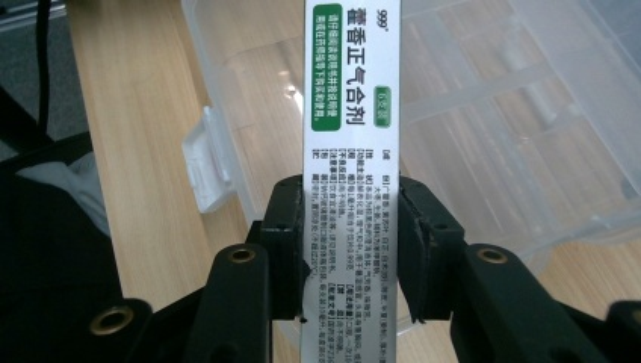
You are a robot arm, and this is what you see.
Of the spot at (80, 180) and the carton at pixel (351, 114), the one farther from the camera is the spot at (80, 180).
The z-distance from the camera to the spot at (272, 159) is 33.4 cm.
The distance from the camera to the spot at (620, 286) is 30.5 cm.
The box at pixel (516, 114) and the carton at pixel (351, 114) are 33.8 cm apart.
